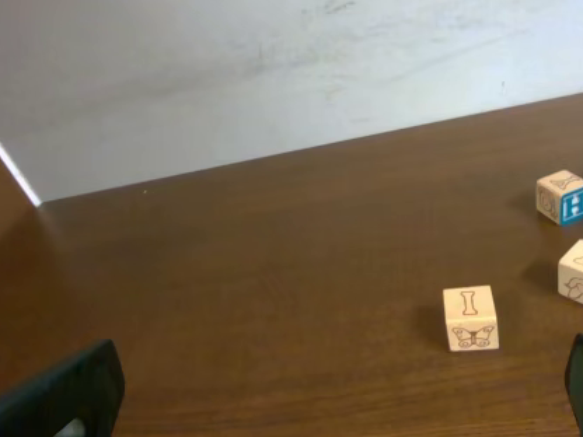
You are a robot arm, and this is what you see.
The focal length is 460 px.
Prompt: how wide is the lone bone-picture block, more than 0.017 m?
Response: yep

